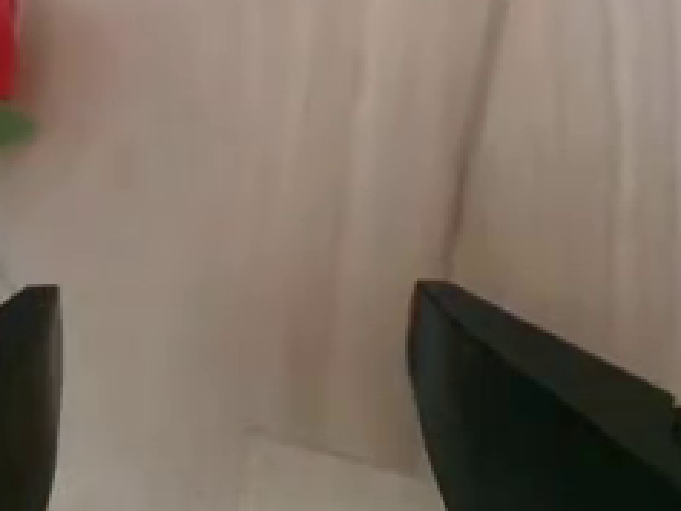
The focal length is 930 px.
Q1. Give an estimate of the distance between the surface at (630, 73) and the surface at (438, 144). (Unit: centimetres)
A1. Straight line: 2.4 cm.

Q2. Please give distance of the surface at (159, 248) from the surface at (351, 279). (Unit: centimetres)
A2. About 2.8 cm apart.

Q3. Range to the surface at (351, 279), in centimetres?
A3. About 12.5 cm from the camera.

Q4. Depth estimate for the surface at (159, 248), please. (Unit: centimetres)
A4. Depth: 13.1 cm.

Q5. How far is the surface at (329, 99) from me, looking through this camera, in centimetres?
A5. Depth: 12.5 cm.

